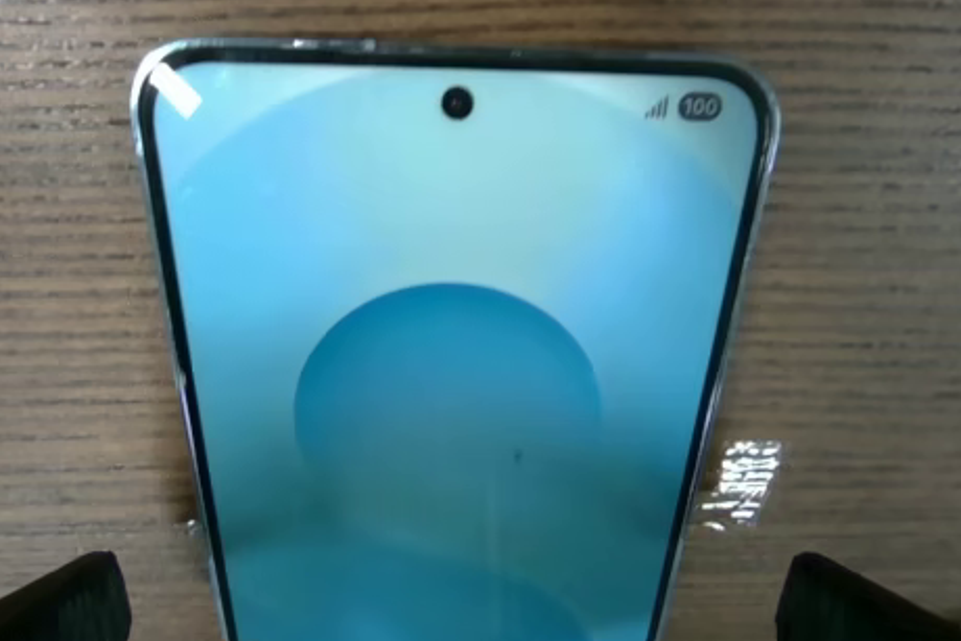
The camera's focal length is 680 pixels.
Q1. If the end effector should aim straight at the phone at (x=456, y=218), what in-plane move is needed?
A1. Right 0 mm / up 51 mm.

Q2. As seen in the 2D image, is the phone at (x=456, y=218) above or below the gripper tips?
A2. Above.

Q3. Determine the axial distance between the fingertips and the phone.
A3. 6 mm.

